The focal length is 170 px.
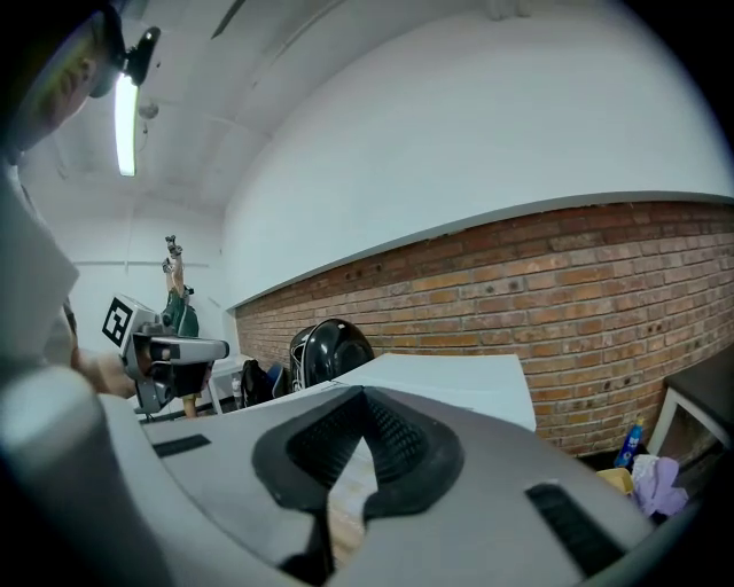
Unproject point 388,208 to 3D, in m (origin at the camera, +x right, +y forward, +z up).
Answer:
(0.076, 0.594, 0.328)

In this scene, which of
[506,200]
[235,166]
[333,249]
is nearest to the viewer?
[506,200]

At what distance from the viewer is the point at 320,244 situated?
31.87 inches

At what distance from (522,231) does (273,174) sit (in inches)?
64.93

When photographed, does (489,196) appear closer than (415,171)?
Yes

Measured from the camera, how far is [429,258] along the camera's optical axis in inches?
25.51

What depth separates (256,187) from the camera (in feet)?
4.404

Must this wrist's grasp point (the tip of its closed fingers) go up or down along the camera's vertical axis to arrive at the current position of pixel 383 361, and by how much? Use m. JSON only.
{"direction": "down", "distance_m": 0.157}

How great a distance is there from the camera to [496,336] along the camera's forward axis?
1.690ft

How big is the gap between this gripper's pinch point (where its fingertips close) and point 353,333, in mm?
504

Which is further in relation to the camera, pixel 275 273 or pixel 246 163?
pixel 246 163

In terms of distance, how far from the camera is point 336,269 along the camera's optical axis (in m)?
0.938

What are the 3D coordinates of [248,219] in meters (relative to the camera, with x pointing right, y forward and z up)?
(-1.172, 1.423, 0.764)

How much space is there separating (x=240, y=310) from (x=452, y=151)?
8.793ft

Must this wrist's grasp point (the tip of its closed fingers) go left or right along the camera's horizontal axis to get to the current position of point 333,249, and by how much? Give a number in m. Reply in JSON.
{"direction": "left", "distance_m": 0.149}

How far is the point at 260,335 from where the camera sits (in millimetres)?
1645

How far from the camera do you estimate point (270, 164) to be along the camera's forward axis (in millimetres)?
1187

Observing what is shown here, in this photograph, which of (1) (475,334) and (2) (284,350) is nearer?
(1) (475,334)

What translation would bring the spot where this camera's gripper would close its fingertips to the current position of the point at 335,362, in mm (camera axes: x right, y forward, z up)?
(-91, 400, -148)

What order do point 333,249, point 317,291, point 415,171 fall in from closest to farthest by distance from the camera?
point 415,171 < point 333,249 < point 317,291

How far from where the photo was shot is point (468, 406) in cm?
23.0

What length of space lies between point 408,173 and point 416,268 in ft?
1.194

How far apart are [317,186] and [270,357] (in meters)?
1.554

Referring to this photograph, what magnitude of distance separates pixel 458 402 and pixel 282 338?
141.2cm

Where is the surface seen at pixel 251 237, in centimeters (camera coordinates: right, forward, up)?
(-104.4, 134.9, 53.5)

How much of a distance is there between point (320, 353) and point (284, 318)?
937mm

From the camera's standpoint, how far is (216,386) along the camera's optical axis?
5.756 ft
